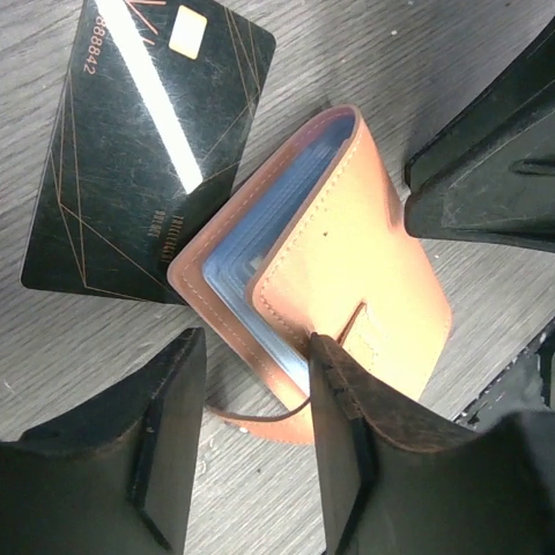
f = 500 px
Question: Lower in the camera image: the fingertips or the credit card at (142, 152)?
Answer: The fingertips

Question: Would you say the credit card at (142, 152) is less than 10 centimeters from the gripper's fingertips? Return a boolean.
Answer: True

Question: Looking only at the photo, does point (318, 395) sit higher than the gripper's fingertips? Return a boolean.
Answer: False

